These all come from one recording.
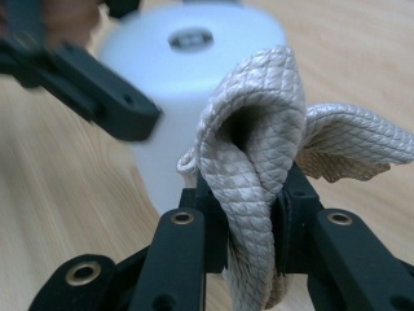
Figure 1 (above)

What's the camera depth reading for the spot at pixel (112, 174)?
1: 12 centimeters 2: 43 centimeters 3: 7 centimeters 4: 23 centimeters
4

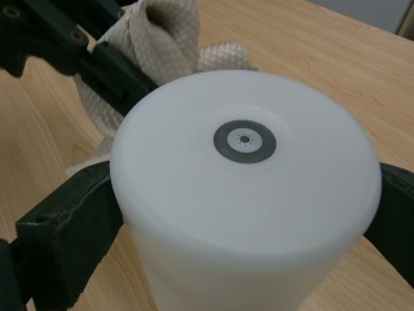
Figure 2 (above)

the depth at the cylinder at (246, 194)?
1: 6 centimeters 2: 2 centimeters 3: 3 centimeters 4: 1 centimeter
1

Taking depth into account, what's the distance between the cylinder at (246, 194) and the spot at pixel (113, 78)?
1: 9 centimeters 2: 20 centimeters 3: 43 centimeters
1

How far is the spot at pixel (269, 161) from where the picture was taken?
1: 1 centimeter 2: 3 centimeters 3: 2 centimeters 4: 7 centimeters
4

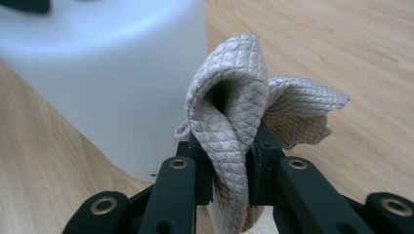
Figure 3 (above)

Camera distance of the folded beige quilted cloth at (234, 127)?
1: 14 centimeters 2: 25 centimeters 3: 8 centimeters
3

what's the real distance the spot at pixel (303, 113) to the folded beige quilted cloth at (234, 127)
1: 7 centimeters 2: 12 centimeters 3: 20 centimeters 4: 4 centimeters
4

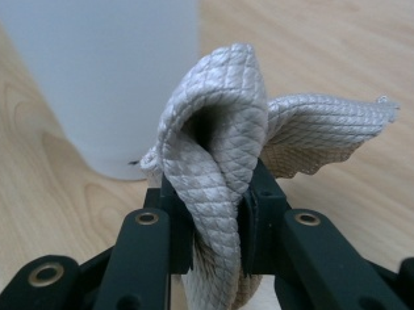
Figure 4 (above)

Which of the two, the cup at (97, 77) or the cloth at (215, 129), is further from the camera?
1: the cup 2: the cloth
1

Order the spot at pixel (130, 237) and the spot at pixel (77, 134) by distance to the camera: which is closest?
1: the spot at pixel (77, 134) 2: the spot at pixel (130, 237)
2

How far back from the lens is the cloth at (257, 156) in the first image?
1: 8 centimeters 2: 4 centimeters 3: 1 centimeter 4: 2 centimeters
1

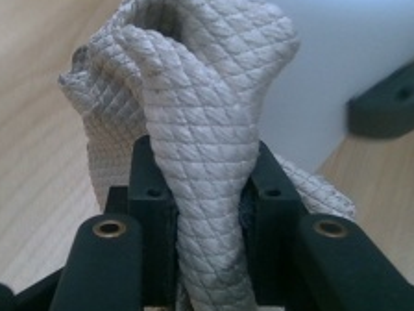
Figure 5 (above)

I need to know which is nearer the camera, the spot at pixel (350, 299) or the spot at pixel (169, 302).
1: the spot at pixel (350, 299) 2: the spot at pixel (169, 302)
1

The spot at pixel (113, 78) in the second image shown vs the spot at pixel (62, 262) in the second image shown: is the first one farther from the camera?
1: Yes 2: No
1

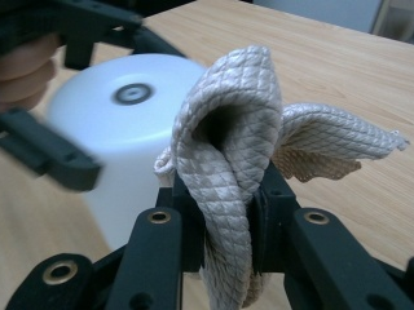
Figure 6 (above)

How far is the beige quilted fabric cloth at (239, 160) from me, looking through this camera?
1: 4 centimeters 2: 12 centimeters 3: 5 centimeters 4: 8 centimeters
4

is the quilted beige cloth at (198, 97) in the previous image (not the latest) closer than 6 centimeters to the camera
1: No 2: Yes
1

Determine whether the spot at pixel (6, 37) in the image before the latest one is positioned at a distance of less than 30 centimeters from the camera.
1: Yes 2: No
1

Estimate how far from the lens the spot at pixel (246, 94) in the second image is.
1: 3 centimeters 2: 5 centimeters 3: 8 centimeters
3

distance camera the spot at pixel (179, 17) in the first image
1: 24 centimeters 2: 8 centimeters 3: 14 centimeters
3

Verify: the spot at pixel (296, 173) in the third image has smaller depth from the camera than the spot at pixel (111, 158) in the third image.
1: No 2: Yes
2

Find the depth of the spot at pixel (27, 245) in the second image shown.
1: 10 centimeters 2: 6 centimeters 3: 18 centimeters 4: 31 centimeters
2

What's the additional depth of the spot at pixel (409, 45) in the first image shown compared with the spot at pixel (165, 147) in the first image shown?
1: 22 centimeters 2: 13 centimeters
1

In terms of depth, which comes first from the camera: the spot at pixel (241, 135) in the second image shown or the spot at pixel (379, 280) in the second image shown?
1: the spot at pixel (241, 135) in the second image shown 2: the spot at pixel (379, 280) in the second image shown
1

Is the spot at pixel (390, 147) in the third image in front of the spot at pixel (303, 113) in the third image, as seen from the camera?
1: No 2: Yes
1

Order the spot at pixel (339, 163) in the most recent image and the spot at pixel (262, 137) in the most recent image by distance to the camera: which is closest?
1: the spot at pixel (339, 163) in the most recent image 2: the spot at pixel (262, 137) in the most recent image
2

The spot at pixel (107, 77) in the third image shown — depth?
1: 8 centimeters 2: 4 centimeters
1

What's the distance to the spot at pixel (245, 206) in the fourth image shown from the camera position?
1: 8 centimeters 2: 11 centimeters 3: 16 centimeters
1

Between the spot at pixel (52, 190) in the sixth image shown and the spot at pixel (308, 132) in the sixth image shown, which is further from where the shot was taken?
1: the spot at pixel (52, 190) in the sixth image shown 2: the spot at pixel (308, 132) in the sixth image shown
1

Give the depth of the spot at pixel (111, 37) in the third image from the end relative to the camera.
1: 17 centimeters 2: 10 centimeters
2

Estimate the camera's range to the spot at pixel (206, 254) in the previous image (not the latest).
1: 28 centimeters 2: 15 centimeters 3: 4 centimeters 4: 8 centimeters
4

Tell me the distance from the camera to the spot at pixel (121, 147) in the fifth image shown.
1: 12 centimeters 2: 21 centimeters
1

